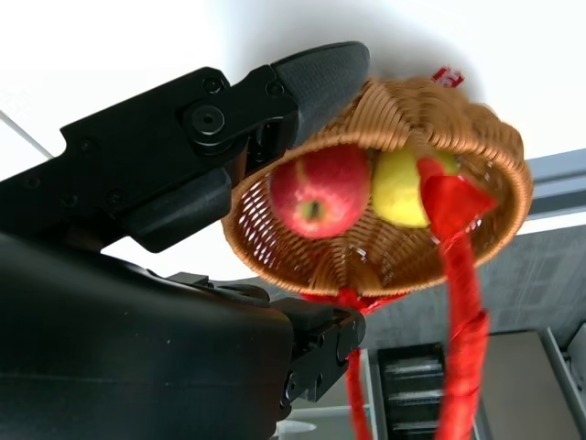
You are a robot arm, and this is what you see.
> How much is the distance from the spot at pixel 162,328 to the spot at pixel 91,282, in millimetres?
Approximately 14 millimetres.
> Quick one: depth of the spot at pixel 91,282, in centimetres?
Its depth is about 5.7 centimetres.
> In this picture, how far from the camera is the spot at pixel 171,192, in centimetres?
Roughly 7.6 centimetres from the viewpoint.
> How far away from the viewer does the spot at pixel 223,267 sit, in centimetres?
The camera is 45.4 centimetres from the spot at pixel 223,267.
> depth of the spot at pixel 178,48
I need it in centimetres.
It's about 22.4 centimetres away.
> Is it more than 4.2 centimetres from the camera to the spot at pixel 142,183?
Yes
